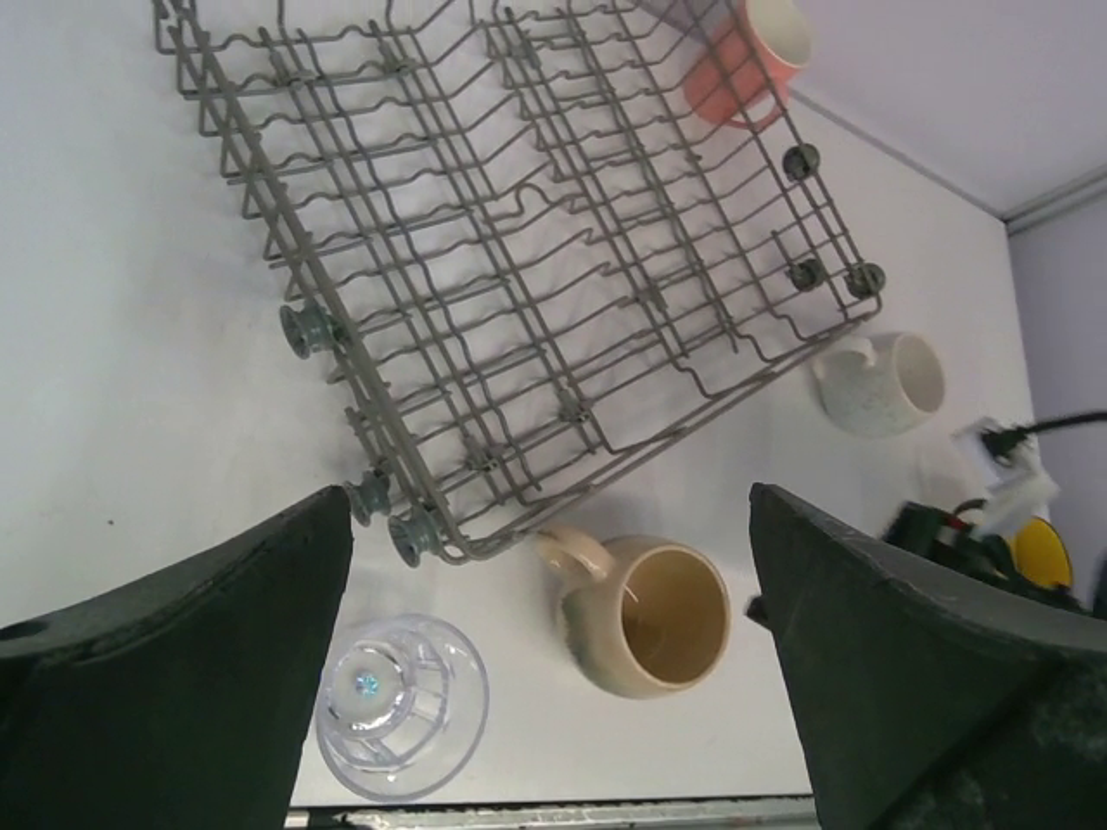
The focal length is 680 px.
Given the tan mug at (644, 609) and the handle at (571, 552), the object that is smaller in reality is the handle.
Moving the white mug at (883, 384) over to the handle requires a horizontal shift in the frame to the left.
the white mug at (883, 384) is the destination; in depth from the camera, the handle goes farther
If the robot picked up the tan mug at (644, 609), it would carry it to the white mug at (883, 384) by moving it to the right in the frame.
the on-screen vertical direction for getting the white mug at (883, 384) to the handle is down
